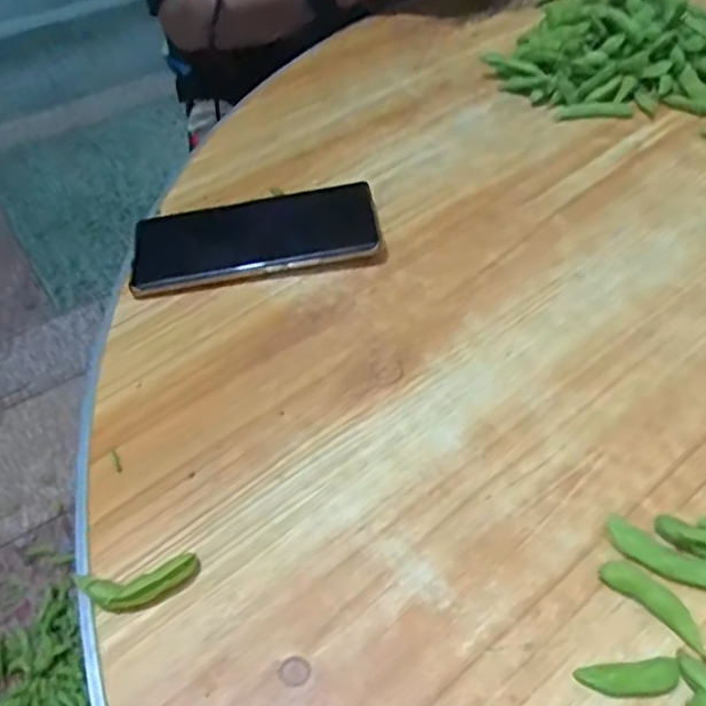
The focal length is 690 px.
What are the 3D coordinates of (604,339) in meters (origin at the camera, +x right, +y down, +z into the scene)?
(0.144, -0.007, 0.393)

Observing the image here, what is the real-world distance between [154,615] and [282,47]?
55.1 cm

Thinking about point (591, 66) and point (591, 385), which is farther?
point (591, 66)

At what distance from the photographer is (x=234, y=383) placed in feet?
1.300

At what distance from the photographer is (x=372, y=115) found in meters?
0.573

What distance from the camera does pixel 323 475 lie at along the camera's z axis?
1.157 ft

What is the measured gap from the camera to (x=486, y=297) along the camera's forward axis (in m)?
0.424

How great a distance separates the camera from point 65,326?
1.338 metres

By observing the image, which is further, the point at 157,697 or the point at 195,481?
the point at 195,481

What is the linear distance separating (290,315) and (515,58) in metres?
0.320

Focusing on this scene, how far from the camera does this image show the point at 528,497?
0.335 meters

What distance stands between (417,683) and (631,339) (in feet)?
0.731

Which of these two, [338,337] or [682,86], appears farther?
[682,86]

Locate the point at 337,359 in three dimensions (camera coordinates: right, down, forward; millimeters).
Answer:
(-9, 4, 403)

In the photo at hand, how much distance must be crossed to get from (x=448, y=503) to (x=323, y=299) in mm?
158

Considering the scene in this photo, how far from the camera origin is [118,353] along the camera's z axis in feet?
1.374

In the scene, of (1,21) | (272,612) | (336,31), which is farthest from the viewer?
(1,21)

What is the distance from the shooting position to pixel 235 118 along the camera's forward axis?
57.6 cm

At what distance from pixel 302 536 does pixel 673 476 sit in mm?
182

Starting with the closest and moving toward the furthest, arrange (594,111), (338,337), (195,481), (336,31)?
(195,481) < (338,337) < (594,111) < (336,31)

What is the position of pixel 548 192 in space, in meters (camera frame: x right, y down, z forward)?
(0.139, -0.114, 0.489)

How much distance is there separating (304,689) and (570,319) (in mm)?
249

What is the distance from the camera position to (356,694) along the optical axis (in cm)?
28.1
